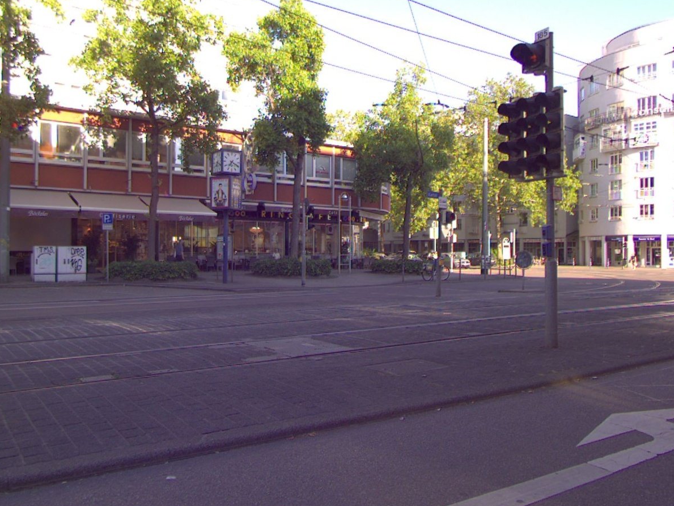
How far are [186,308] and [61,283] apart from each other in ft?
34.9

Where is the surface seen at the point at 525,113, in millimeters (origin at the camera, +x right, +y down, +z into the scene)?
(2577, -1852, 8027)

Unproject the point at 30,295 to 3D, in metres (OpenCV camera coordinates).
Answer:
(-9.32, 1.27, 16.10)

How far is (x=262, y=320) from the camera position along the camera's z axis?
33.1ft

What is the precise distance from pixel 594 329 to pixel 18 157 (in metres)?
24.5

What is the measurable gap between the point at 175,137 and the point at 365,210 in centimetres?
1550

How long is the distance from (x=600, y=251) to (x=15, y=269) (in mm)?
61839

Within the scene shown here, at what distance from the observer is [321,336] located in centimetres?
841

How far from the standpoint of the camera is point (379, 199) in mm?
39998

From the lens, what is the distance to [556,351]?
7.62 meters

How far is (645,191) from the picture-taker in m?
63.5

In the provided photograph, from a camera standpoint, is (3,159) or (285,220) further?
(285,220)

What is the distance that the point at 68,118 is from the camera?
84.6 feet

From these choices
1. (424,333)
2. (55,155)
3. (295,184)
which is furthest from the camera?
(295,184)

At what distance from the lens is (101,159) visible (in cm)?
2701

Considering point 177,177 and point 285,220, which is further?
point 285,220

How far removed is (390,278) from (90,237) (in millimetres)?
15154

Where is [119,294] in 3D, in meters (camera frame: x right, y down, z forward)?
(-7.14, 1.30, 17.68)

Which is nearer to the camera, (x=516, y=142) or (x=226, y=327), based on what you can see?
(x=516, y=142)

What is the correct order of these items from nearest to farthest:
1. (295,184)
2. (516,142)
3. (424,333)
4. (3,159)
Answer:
(516,142) → (424,333) → (3,159) → (295,184)

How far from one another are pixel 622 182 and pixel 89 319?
217 ft

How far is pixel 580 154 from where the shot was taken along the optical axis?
232 feet

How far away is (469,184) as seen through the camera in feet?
241
